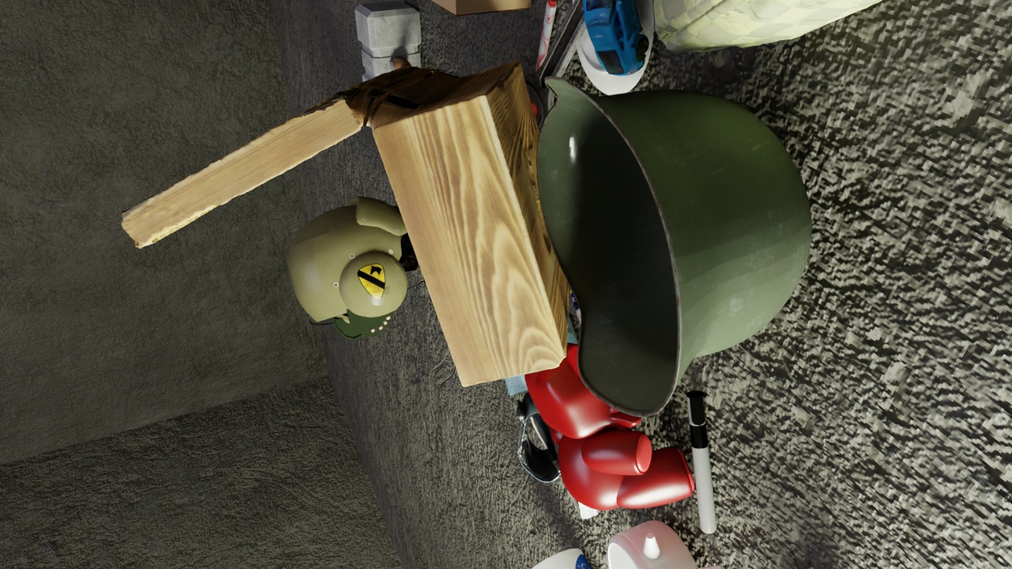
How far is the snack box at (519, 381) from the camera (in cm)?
93.7
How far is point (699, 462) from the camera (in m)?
0.668
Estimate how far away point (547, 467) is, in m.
0.888
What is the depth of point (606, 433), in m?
0.663
